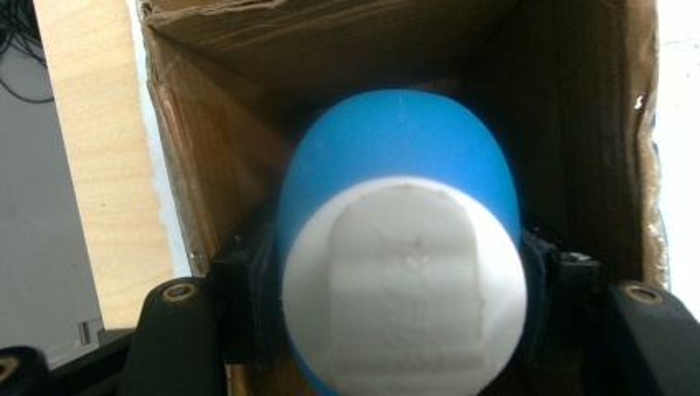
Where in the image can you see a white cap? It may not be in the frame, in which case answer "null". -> [403, 289]
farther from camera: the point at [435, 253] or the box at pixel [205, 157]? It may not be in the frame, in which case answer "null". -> the box at pixel [205, 157]
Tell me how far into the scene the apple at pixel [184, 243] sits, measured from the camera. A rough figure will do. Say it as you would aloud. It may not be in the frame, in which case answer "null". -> null
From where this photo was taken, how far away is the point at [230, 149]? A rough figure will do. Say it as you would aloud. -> one hundred five millimetres
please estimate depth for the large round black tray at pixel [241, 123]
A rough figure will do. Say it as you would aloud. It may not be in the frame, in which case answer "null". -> null
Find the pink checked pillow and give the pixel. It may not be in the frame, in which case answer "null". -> null
